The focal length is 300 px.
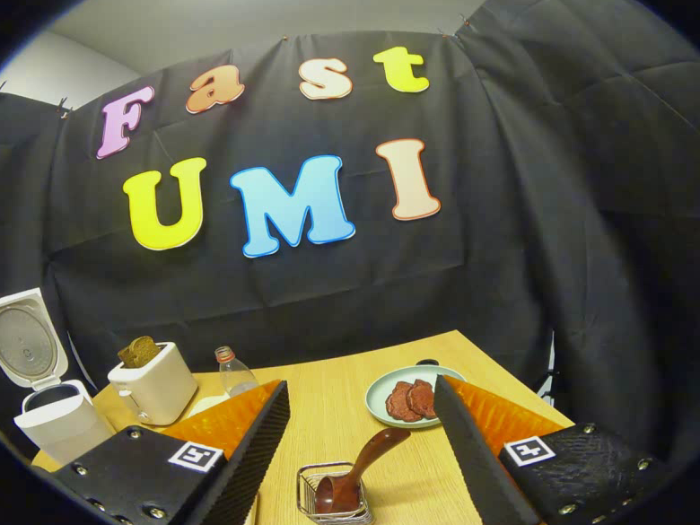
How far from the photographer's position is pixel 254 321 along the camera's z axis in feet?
2.784

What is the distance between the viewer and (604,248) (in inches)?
20.15

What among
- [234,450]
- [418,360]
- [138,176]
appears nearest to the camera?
[234,450]

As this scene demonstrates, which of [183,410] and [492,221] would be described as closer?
[183,410]

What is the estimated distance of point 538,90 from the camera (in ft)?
1.893

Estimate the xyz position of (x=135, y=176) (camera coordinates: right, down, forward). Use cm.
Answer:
(-74.6, -33.7, 75.5)

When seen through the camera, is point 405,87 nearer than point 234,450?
No

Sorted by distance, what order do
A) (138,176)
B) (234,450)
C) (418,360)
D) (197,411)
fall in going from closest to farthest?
(234,450) → (197,411) → (418,360) → (138,176)

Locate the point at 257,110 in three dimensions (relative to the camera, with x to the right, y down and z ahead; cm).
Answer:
(-31.6, -57.7, 81.2)

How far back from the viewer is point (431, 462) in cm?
31.3

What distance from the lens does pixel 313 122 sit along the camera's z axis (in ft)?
2.717

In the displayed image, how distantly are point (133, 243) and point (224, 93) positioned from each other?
2.215 feet

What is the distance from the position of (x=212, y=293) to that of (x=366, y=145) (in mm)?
714

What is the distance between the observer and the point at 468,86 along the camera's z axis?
0.799m

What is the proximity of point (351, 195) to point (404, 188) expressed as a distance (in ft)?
0.540

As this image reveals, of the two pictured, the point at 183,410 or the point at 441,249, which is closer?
the point at 183,410

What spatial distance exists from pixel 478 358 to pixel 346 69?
111.7 centimetres

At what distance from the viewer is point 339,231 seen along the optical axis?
0.846 metres

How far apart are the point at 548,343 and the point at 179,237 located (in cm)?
120.3

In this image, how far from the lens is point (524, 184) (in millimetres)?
707

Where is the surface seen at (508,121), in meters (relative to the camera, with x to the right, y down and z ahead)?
(0.504, -0.515, 0.721)

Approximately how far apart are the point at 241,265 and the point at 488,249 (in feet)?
2.498

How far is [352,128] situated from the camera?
836 mm
